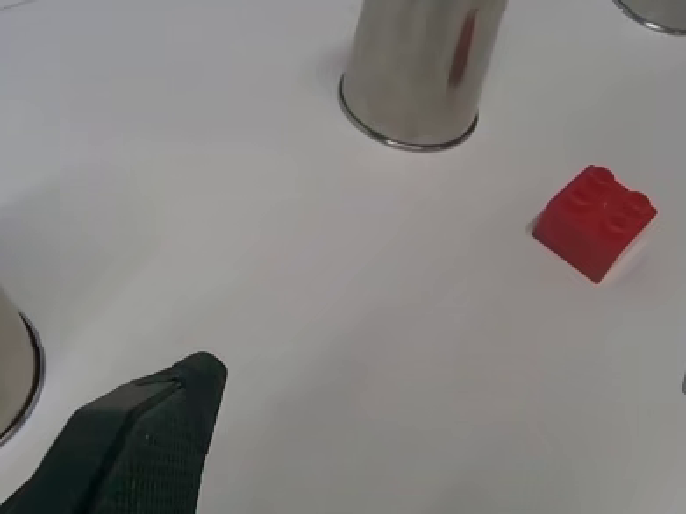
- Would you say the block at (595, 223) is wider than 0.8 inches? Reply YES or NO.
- YES
